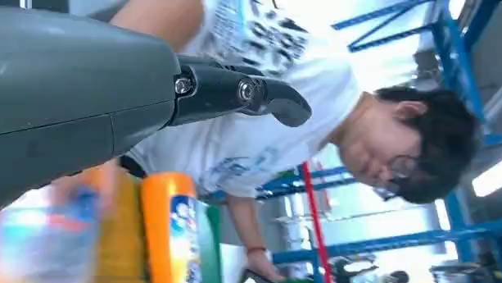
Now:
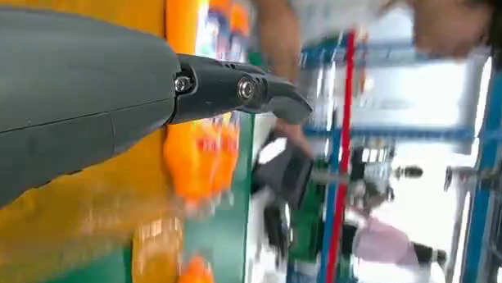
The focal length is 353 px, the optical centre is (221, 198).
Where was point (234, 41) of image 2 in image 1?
[181, 204]
